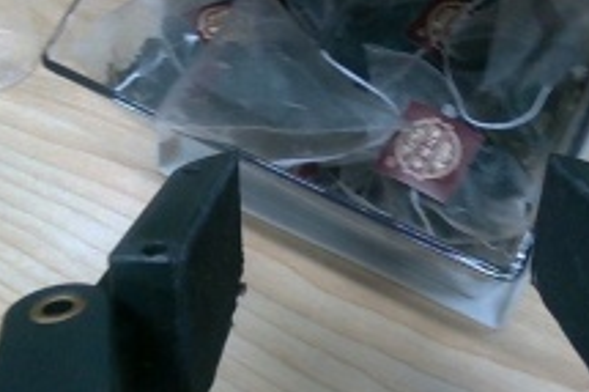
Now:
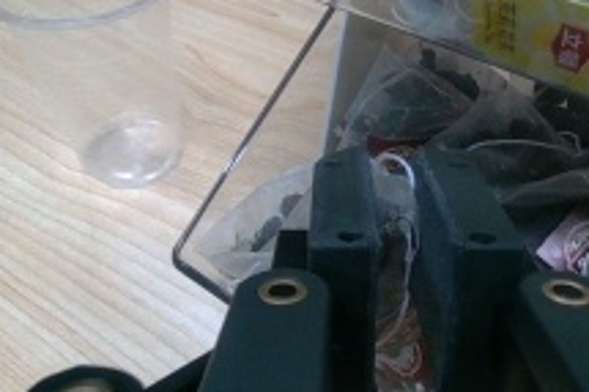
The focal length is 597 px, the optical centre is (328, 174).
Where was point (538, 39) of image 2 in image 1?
out of view
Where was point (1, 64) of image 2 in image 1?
out of view
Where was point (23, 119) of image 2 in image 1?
out of view
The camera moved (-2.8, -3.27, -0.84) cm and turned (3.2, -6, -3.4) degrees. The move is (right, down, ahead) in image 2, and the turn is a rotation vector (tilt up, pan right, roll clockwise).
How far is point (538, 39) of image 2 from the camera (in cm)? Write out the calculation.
Match in image 1: out of view, so can't triangulate
Depth by eye ≈ 10.8 cm
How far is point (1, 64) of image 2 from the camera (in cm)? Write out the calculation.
Match in image 1: out of view, so can't triangulate
Depth by eye ≈ 33.9 cm
